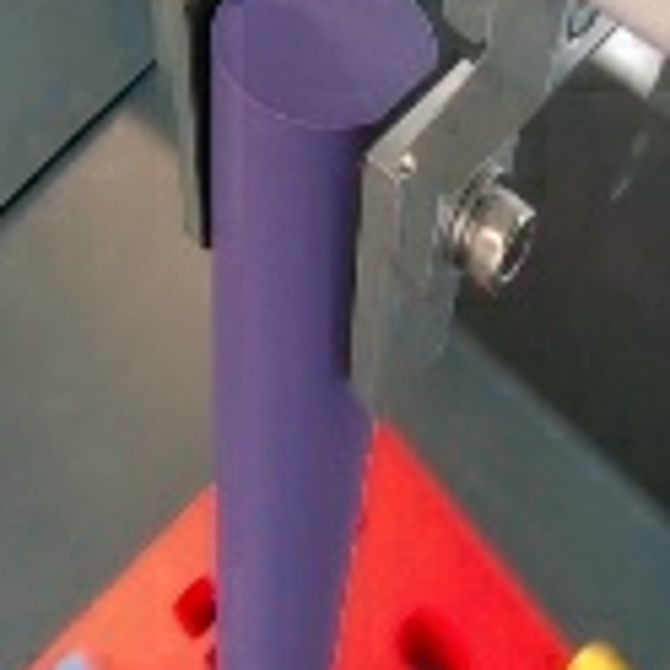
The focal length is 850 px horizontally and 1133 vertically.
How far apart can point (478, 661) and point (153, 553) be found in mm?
160

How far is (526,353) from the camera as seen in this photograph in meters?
0.50

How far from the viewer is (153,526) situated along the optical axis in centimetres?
46.3

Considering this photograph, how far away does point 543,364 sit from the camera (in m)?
0.50

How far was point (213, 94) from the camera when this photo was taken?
136mm

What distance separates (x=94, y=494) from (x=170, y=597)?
99mm

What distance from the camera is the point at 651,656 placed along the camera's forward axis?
44.6 centimetres

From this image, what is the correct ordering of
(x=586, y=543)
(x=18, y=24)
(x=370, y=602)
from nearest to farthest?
(x=370, y=602) → (x=586, y=543) → (x=18, y=24)

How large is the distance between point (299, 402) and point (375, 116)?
4.6cm

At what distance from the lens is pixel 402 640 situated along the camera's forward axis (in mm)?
412

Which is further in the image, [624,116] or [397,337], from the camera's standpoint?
[624,116]

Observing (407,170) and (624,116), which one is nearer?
(407,170)

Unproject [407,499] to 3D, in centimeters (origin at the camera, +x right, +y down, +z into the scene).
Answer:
(3.6, 6.2, 42.4)

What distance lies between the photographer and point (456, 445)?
495mm

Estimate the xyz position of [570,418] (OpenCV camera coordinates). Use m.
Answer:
(0.136, 0.037, 0.500)

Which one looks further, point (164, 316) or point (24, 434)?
point (164, 316)

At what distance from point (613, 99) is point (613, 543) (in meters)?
0.18

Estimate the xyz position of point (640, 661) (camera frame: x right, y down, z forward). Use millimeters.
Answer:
(160, 129, 445)

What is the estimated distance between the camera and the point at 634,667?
0.44 metres

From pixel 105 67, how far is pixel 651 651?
0.45 m

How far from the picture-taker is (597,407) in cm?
48.6

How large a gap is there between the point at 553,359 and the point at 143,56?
1.071 ft

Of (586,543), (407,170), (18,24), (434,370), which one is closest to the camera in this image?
(407,170)
